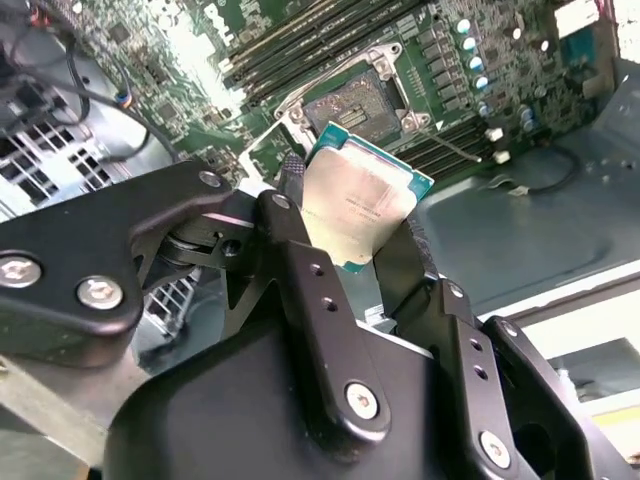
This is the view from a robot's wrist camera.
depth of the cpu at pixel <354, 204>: 14cm.
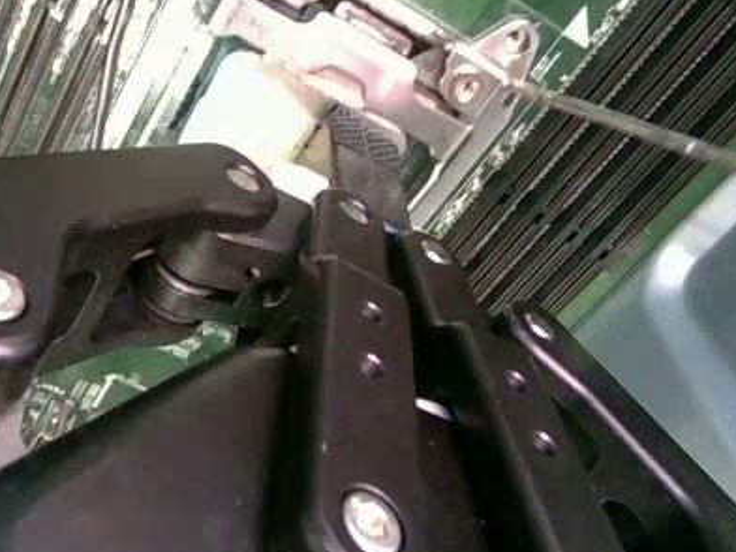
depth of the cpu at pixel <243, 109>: 15cm.
